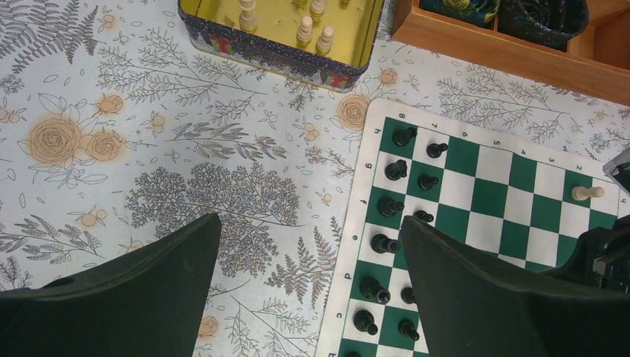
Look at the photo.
[request] How far is the board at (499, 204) laterally from where the fingertips are? Tell me briefly.
[reply] From here, 198mm right.
[request] fingertips—the cream-white pawn at (582, 193) distance? Tell me briefly.
[reply] I estimate 356mm.
[request] How far must I push the gripper forward so the fingertips line up with the board? Tell me briefly.
[reply] About 119mm along the axis.
